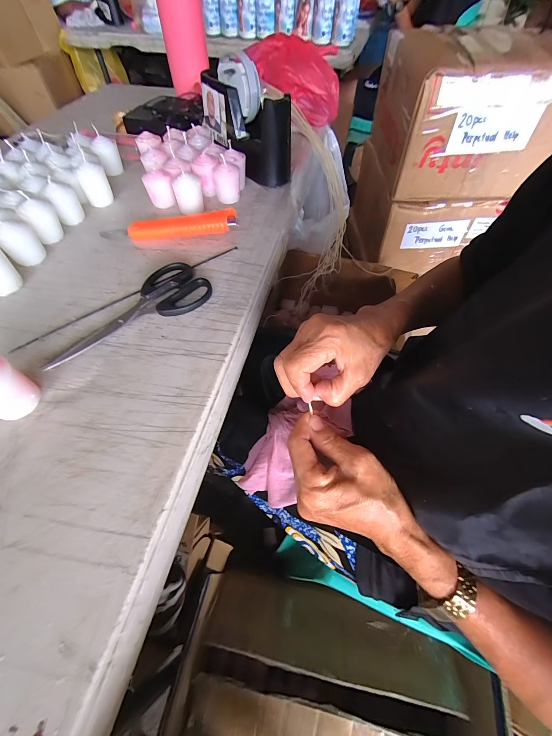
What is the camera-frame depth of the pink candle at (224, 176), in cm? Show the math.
Edges: (222, 154), (225, 205)
Actual size parallel to the image plane ~ 7.2 cm
Apparent size = sqrt((225 - 222)**2 + (205 - 154)**2) = 51 px
Focal length ~ 290 px
Distance from the camera = focal length * actual size / apparent size = 290 * 7.2 / 51 = 40.9 cm
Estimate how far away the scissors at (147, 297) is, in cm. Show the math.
Edges: (42, 367), (210, 297)
Actual size parallel to the image plane ~ 19.0 cm
Apparent size = sqrt((210 - 42)**2 + (367 - 297)**2) = 182 px
Distance from the camera = focal length * actual size / apparent size = 290 * 19.0 / 182 = 30.3 cm
